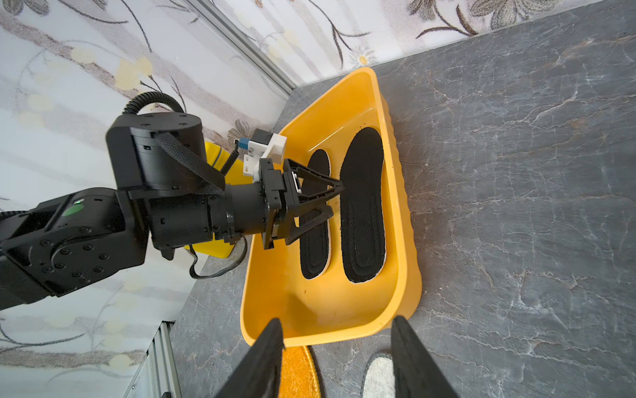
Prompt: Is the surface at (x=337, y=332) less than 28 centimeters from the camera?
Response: Yes

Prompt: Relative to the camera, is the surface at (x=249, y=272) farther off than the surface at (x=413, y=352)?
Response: Yes

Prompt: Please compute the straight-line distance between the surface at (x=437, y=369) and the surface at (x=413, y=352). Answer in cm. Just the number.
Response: 0.8

